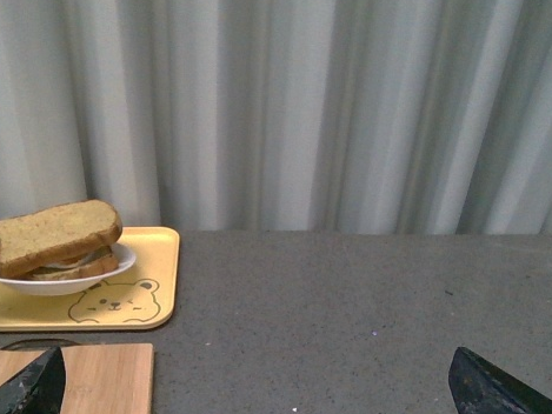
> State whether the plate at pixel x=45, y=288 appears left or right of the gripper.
For the plate at pixel x=45, y=288, it's left.
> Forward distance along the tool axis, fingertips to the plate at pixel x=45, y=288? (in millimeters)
Around 340mm to go.
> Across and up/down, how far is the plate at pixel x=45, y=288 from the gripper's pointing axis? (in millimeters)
Move the gripper 185mm to the left and 214mm down.
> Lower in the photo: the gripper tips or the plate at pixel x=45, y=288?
The gripper tips are lower in the photo.
